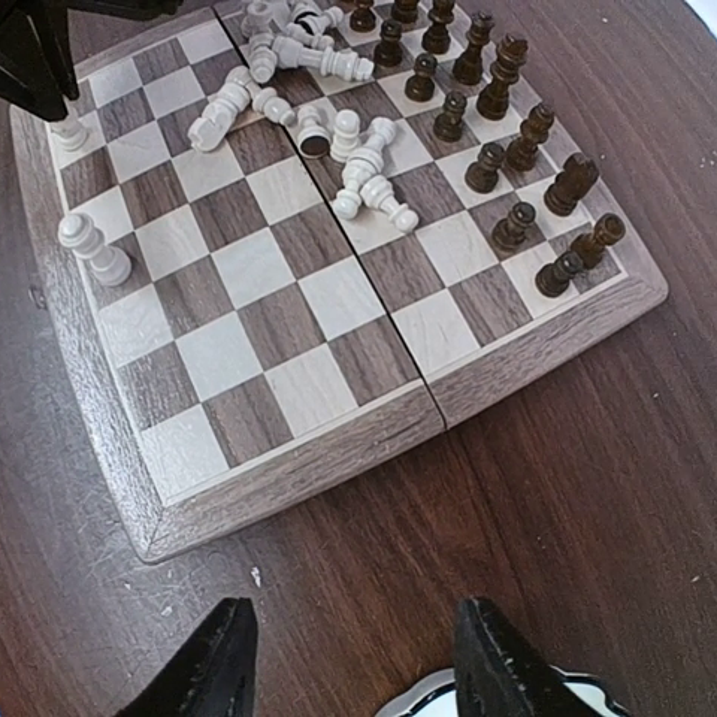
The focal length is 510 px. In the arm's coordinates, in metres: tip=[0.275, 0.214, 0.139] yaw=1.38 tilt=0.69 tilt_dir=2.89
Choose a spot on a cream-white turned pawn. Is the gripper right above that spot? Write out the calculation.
Cream-white turned pawn: pixel (347, 123)
Spot straight below the gripper: (341, 553)
Offset right in the picture ≈ 0.004 m
Offset up in the picture ≈ 0.184 m
Picture right, in the arm's axes = (cos(yaw), sin(yaw)) = (cos(1.38), sin(1.38)) = (0.190, 0.982)
Picture up, in the arm's axes = (-sin(yaw), cos(yaw)) = (-0.982, 0.190)
Move = offset right · picture right + offset up · picture up = 0.004 · (0.190, 0.982) + 0.184 · (-0.982, 0.190) = (-0.180, 0.039) m
New position = tip + move = (0.275, 0.214) + (-0.180, 0.039) = (0.095, 0.253) m
Length of the move = √((-0.180)² + 0.039²) = 0.184 m
Lined up (within 0.02 m)? 0.184 ≥ 0.02, so no
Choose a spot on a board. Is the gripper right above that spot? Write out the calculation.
Board: pixel (284, 344)
Spot straight below the gripper: (341, 553)
Offset right in the picture ≈ -0.023 m
Offset up in the picture ≈ 0.090 m
Picture right, in the arm's axes = (cos(yaw), sin(yaw)) = (cos(1.38), sin(1.38)) = (0.190, 0.982)
Picture up, in the arm's axes = (-sin(yaw), cos(yaw)) = (-0.982, 0.190)
Move = offset right · picture right + offset up · picture up = -0.023 · (0.190, 0.982) + 0.090 · (-0.982, 0.190) = (-0.093, -0.005) m
New position = tip + move = (0.275, 0.214) + (-0.093, -0.005) = (0.182, 0.209) m
Length of the move = √((-0.093)² + (-0.005)²) = 0.093 m
Lined up (within 0.02 m)? 0.093 ≥ 0.02, so no
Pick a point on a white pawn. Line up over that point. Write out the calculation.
White pawn: pixel (108, 262)
Spot straight below the gripper: (341, 553)
Offset right in the picture ≈ -0.101 m
Offset up in the picture ≈ 0.124 m
Picture right, in the arm's axes = (cos(yaw), sin(yaw)) = (cos(1.38), sin(1.38)) = (0.190, 0.982)
Picture up, in the arm's axes = (-sin(yaw), cos(yaw)) = (-0.982, 0.190)
Move = offset right · picture right + offset up · picture up = -0.101 · (0.190, 0.982) + 0.124 · (-0.982, 0.190) = (-0.141, -0.076) m
New position = tip + move = (0.275, 0.214) + (-0.141, -0.076) = (0.134, 0.138) m
Length of the move = √((-0.141)² + (-0.076)²) = 0.160 m
Lined up already (within 0.02 m)? 0.160 ≥ 0.02, so no
